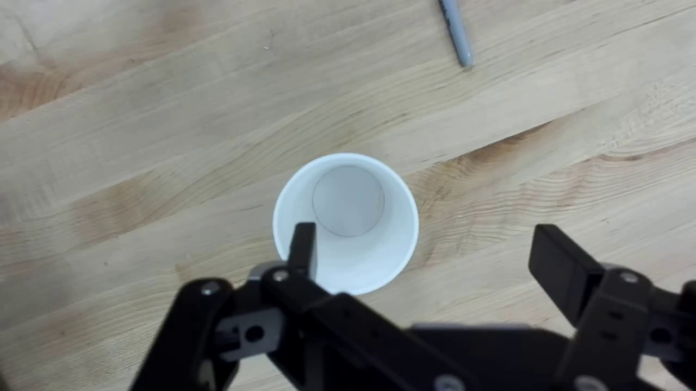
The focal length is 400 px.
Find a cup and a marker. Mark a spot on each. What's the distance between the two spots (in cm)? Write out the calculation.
Cup: at (346, 193), depth ~ 34.1 cm
Marker: at (460, 46), depth ~ 32.4 cm
Gap in the image plane ~ 15.1 cm
Depth gap = 34.1 - 32.4 = 1.7 cm
Distance = sqrt(gap in the image plane**2 + depth gap**2) = sqrt(15.1**2 + 1.7**2) = 15.2 cm
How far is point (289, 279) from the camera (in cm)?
11.4
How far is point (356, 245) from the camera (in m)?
0.326
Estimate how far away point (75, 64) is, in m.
0.334
